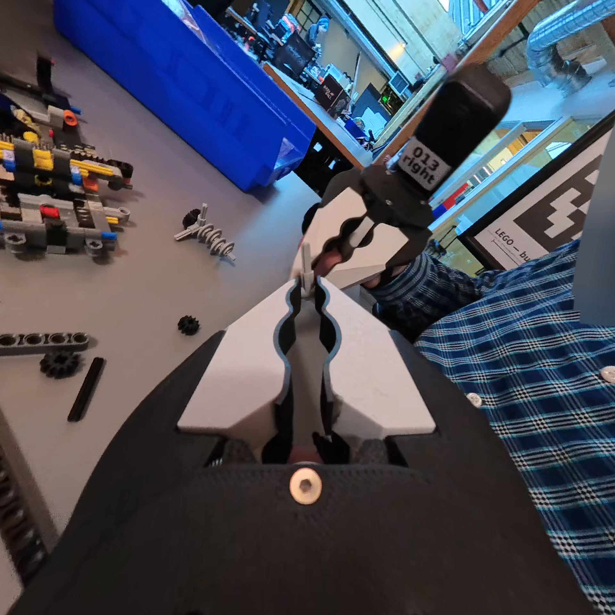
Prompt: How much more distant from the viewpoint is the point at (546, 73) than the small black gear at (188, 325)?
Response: 3.005 m

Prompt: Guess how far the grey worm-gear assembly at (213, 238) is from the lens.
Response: 0.235 m

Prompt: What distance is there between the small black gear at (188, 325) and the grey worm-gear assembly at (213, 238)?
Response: 0.097 m

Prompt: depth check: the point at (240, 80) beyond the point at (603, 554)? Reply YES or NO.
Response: YES

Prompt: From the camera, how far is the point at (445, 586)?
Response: 0.038 m

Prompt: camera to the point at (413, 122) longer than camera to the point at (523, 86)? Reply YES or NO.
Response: NO

